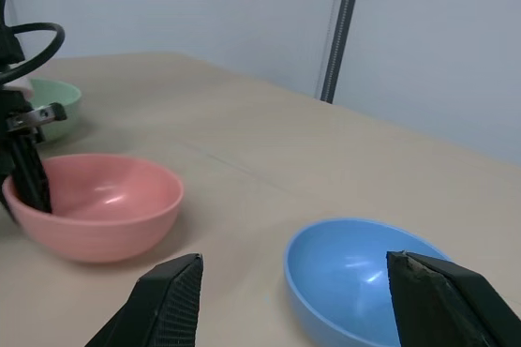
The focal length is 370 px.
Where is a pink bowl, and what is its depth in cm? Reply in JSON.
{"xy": [115, 203], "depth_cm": 34.6}
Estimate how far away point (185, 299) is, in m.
0.08
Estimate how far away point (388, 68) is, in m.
0.88
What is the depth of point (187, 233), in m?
0.34
